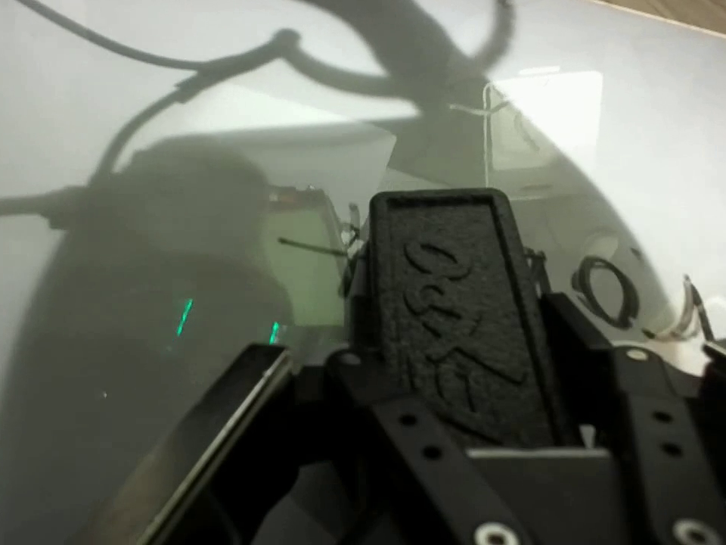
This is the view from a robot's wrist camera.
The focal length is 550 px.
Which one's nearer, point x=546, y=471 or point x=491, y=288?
point x=546, y=471
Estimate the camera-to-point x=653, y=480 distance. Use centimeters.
7.8
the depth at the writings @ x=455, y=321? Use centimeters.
15.7
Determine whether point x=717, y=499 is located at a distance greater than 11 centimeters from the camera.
No
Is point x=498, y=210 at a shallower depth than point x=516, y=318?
No
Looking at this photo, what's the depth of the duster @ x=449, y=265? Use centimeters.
17.1
